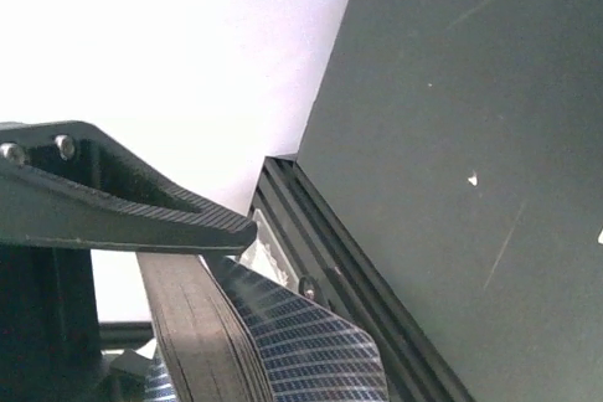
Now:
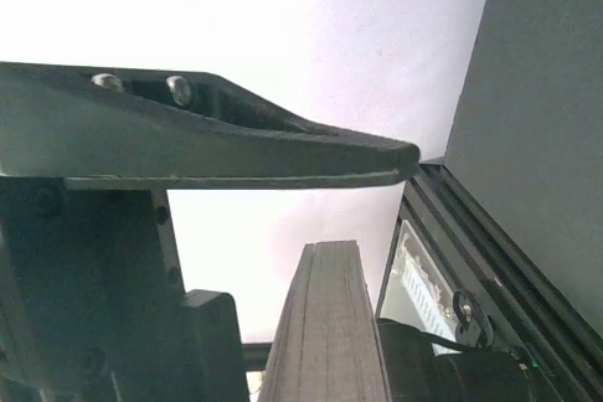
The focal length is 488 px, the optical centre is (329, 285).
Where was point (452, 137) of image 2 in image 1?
[305, 138]
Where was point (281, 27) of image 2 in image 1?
[146, 6]
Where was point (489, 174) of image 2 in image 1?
[335, 176]
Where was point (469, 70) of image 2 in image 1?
[324, 81]
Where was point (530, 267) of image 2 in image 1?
[364, 259]
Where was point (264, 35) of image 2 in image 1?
[128, 10]
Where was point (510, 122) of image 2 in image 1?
[355, 133]
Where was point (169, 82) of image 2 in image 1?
moved
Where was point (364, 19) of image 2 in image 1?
[230, 14]
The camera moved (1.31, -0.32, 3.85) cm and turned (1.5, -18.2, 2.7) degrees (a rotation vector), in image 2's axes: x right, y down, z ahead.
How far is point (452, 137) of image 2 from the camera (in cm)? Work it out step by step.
Same point in image 1: (305, 138)
Lens distortion: small
Without the rotation = (305, 138) rotated by (-1.5, 18.2, -2.7) degrees = (456, 145)
Parallax in y = 145 - 137 = 8 px, too small to triangulate
Estimated depth ~ 47.6 cm
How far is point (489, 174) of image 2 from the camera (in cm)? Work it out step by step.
Same point in image 1: (335, 176)
Lens distortion: small
Without the rotation = (335, 176) rotated by (-1.5, 18.2, -2.7) degrees = (490, 180)
Parallax in y = 180 - 174 = 6 px, too small to triangulate
Estimated depth ~ 41.0 cm
